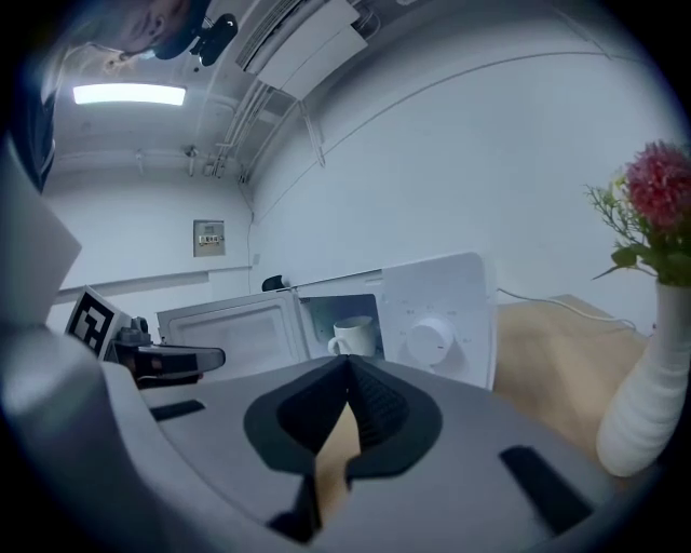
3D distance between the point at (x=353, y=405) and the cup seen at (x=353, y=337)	26.3 cm
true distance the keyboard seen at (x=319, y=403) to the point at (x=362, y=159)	not in view
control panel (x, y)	(x=432, y=323)
